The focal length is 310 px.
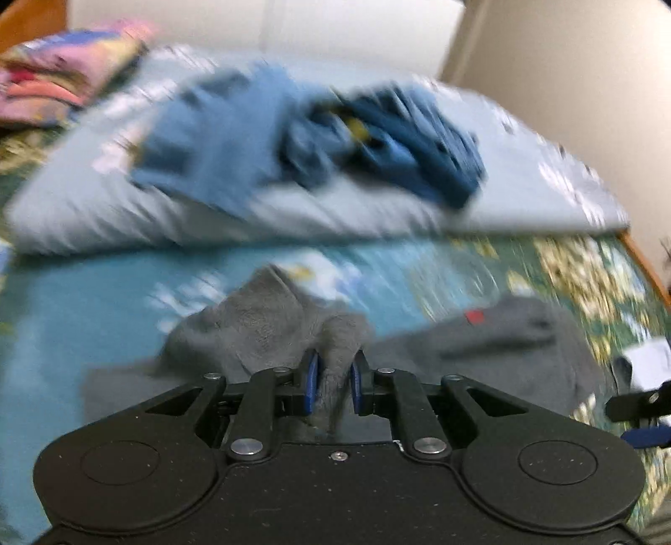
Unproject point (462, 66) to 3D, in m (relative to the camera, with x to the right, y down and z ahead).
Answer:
(0.717, -1.267, 1.446)

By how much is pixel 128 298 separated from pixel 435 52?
1.819m

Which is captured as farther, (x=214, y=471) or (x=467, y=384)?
(x=467, y=384)

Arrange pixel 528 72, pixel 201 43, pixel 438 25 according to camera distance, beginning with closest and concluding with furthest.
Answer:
pixel 201 43 < pixel 438 25 < pixel 528 72

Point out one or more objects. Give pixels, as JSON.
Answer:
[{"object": "pale grey folded quilt", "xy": [293, 218]}, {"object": "sweatpants", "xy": [268, 323]}, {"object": "pink folded cloth", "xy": [55, 84]}]

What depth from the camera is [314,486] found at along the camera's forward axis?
0.159 feet

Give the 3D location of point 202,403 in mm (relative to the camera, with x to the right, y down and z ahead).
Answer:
(-39, 35, 75)

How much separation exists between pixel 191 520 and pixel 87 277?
421 mm

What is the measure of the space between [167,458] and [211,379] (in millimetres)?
44

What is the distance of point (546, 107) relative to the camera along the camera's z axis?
139.4cm

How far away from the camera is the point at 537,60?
1.322 m

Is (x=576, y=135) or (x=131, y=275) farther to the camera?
(x=576, y=135)

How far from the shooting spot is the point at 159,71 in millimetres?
663

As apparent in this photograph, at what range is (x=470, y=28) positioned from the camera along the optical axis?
4.184 ft

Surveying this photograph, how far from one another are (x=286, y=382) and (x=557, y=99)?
2.113 meters

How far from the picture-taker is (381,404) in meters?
0.098

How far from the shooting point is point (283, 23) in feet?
3.376

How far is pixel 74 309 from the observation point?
28.0cm
